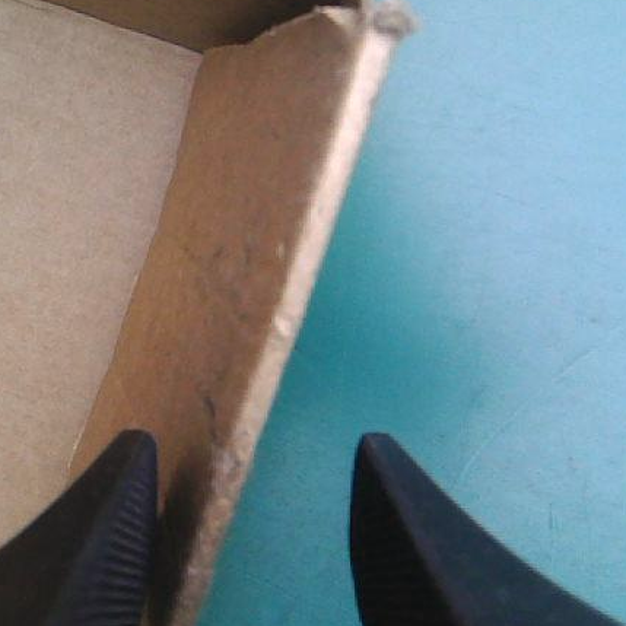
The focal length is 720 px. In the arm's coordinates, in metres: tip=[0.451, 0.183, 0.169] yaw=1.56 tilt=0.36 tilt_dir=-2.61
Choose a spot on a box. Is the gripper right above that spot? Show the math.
Box: pixel (62, 190)
Where the gripper would land: (254, 483)
Offset right in the picture ≈ -0.070 m
Offset up in the picture ≈ 0.056 m
Picture right, in the arm's axes = (cos(yaw), sin(yaw)) = (cos(1.56), sin(1.56)) = (0.011, 1.000)
Picture up, in the arm's axes = (-sin(yaw), cos(yaw)) = (-1.000, 0.011)
Move = offset right × picture right + offset up × picture up = -0.070 × (0.011, 1.000) + 0.056 × (-1.000, 0.011) = (-0.057, -0.069) m
Target = tip + move = (0.451, 0.183) + (-0.057, -0.069) = (0.394, 0.114) m
Length of the move = √((-0.057)² + (-0.069)²) = 0.089 m
Lined up (within 0.02 m)? 0.089 ≥ 0.02, so no
